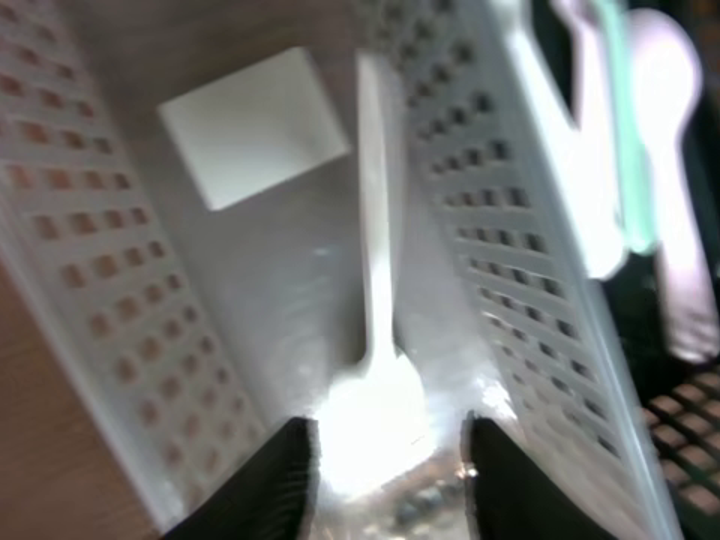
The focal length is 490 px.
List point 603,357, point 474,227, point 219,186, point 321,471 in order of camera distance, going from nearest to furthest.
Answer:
point 603,357 → point 474,227 → point 219,186 → point 321,471

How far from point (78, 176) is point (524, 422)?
200 millimetres

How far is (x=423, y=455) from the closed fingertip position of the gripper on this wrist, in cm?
13.8

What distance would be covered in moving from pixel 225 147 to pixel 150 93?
0.034 metres

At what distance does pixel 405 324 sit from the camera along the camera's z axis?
0.693 feet

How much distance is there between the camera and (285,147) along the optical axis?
7.75 inches

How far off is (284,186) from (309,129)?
25 mm

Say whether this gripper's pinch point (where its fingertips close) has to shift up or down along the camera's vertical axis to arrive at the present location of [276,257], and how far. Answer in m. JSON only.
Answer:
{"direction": "up", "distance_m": 0.039}

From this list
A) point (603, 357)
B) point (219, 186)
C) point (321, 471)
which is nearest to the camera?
point (603, 357)

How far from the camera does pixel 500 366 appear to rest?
0.216 m

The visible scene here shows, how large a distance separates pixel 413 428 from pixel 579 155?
0.138 meters

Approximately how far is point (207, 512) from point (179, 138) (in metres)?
0.164

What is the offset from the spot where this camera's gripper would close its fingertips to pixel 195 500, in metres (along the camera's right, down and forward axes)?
(-0.051, 0.032, 0.045)

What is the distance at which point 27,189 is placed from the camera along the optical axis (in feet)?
0.420

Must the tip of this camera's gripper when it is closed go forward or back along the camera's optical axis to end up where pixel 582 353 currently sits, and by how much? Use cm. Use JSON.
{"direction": "forward", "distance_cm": 4.0}

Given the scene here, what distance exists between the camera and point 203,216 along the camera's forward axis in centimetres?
19.8

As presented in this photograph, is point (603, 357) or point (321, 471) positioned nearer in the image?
point (603, 357)

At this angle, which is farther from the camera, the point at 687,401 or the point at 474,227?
the point at 687,401

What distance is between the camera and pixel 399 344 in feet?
0.696

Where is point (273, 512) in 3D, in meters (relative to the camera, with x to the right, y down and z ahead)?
(-0.012, 0.034, 0.068)

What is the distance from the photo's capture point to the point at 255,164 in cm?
19.7

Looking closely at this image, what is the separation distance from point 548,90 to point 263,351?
0.522ft

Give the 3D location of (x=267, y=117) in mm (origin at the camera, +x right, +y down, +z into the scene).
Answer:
(-36, -60, 195)

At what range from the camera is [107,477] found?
209 mm

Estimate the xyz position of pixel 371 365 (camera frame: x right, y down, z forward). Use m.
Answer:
(0.005, 0.042, 0.213)

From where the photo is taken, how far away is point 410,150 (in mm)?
201

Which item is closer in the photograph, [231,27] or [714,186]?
[231,27]
